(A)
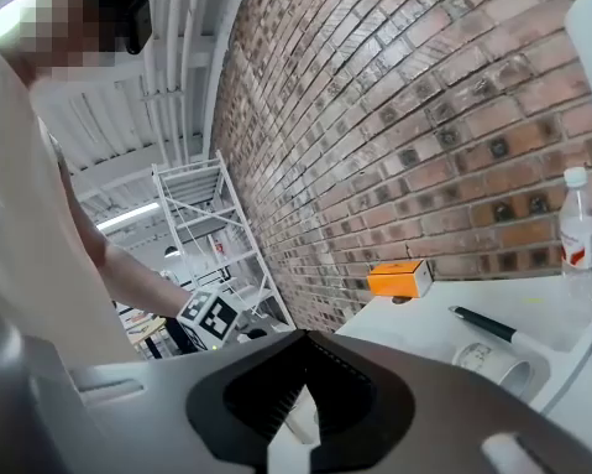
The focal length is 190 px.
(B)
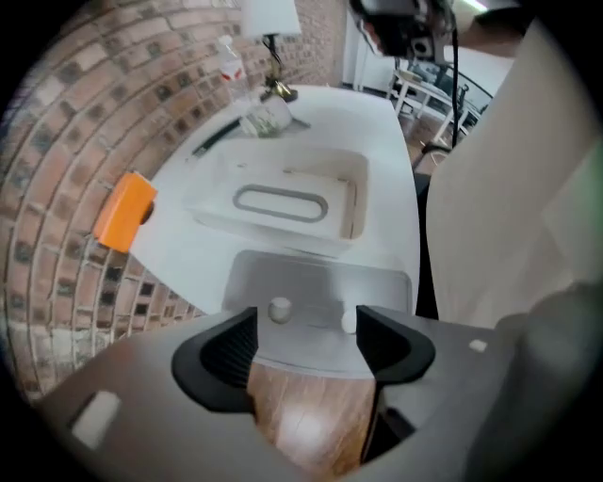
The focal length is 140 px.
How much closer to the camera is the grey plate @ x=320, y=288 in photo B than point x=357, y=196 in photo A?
433 mm.
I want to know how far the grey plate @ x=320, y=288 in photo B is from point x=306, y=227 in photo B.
78 mm.
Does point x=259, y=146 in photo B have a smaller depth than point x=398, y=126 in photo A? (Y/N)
Y.
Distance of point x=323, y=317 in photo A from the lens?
1131 mm.
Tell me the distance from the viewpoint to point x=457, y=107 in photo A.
259 mm.
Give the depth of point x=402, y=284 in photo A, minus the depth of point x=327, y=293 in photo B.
290 mm.
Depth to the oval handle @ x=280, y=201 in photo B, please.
198 mm.
